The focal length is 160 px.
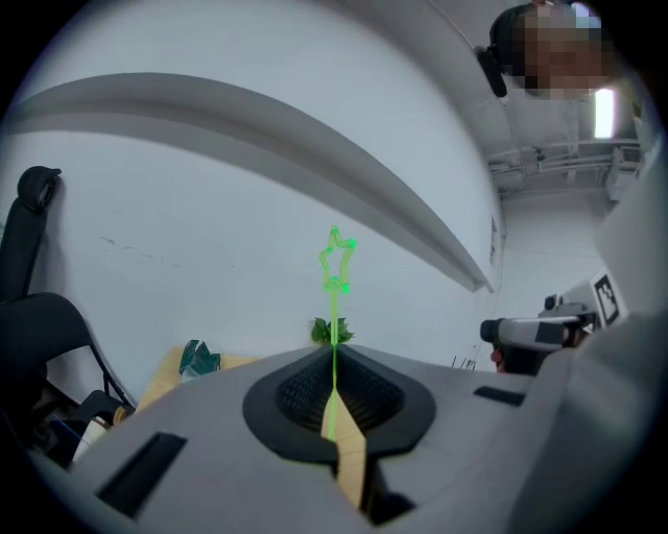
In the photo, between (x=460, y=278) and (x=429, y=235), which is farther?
(x=460, y=278)

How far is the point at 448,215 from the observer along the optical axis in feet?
2.345

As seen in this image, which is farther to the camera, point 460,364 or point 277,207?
point 460,364

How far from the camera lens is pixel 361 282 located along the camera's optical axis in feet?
2.231

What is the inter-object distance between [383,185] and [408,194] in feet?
0.371

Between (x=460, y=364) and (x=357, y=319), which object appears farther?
(x=460, y=364)

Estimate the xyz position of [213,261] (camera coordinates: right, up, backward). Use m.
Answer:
(-0.365, 0.017, -0.414)

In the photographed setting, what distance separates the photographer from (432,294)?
994 millimetres

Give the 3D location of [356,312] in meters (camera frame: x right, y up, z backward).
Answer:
(0.103, -0.203, -0.682)

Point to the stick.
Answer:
(335, 312)

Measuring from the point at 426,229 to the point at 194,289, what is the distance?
43.84 inches

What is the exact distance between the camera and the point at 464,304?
139.5 cm

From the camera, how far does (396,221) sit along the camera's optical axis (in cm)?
75.4

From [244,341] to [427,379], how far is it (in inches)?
22.83

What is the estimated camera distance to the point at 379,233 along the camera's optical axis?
0.706 m

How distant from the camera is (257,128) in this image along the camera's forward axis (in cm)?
40.9

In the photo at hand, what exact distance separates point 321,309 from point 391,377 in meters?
0.553

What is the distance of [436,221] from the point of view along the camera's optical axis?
70.7cm
